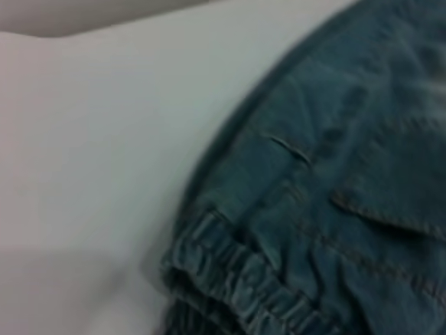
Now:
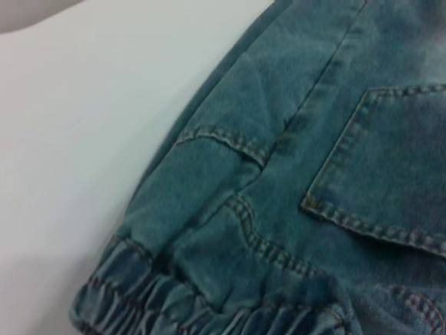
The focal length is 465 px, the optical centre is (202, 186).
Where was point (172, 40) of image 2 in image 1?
[192, 70]
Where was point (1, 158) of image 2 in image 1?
[18, 142]
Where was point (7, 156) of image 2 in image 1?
[24, 142]
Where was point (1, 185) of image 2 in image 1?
[14, 166]
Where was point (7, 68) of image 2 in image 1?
[39, 63]
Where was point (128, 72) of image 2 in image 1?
[147, 89]
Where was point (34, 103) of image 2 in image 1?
[58, 99]
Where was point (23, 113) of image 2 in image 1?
[46, 106]
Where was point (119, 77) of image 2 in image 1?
[139, 93]
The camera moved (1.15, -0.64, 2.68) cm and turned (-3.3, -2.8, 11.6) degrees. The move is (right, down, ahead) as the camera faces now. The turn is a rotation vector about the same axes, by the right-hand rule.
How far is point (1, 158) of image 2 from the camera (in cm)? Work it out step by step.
Same point in image 1: (18, 142)
Lens distortion: small
With the camera's turn undone = (18, 142) rotated by (3.3, 2.8, -11.6) degrees = (35, 151)
Disparity in x = 35 - 1 = 34 px
Pixels from centre = 35 - 202 = -167 px
Depth = (focal length * move right - pixels from centre * move ahead) / disparity = (465 * 1.15 - (-167) * 2.68) / 34 = (534.75 - (-447.56)) / 34 = 982.31 / 34 = 28.9 cm
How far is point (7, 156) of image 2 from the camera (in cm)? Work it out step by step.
Same point in image 1: (24, 142)
Lens distortion: small
With the camera's turn undone = (24, 142) rotated by (3.3, 2.8, -11.6) degrees = (41, 150)
Disparity in x = 41 - 7 = 34 px
Pixels from centre = 41 - 202 = -161 px
Depth = (focal length * move right - pixels from centre * move ahead) / disparity = (465 * 1.15 - (-161) * 2.68) / 34 = (534.75 - (-431.48)) / 34 = 966.23 / 34 = 28.4 cm
